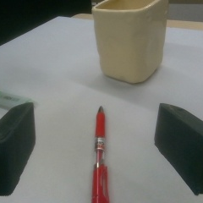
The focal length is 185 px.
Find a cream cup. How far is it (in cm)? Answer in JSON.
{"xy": [132, 38], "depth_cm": 23.5}
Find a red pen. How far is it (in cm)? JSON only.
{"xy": [100, 155], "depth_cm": 19.7}
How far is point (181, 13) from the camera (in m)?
1.990
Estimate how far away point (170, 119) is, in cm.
8.6
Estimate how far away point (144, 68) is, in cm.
26.6
